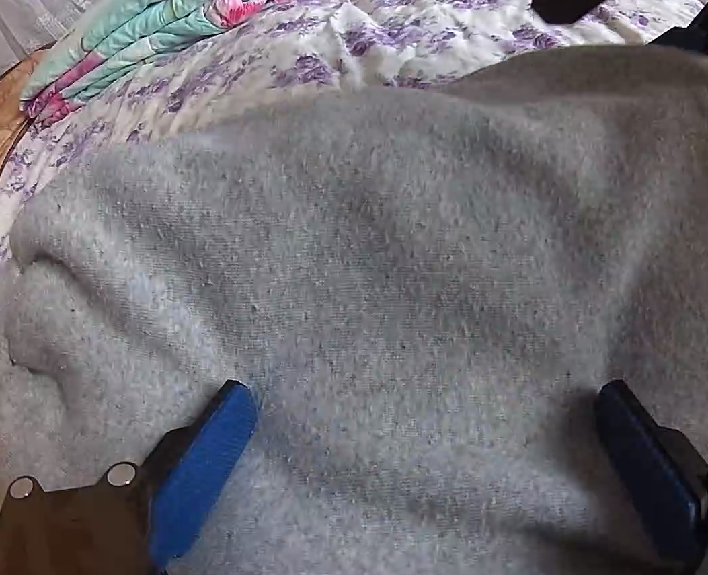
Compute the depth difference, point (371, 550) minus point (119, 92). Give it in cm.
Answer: Roughly -28.7 centimeters.
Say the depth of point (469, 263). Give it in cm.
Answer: Roughly 10.0 centimeters from the viewpoint.
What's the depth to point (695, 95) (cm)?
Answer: Approximately 9.4 centimeters.
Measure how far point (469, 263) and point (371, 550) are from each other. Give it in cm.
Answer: It's about 7.5 centimeters.
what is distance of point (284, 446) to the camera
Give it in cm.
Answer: Approximately 10.1 centimeters.
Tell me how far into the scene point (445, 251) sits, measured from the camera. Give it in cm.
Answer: It's 10.1 centimeters away.
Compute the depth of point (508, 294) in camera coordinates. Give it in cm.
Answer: 9.7 centimeters or so.
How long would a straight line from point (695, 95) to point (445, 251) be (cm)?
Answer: Around 10.8 centimeters, point to point.
